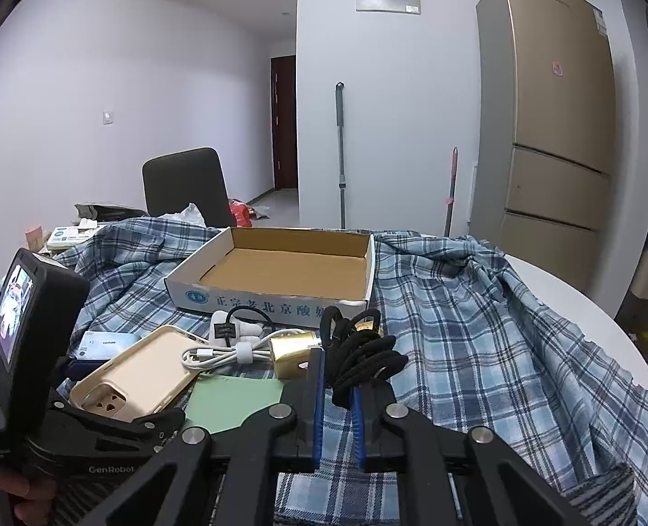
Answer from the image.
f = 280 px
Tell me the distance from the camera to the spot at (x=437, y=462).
2.0 in

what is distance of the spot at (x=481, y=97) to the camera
41.8 in

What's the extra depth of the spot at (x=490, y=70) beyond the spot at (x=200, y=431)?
31.8 in

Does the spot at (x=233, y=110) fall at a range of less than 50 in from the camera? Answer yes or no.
no

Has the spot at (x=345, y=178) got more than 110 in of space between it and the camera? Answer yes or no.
no

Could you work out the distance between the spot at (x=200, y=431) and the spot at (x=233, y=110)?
136.9 in

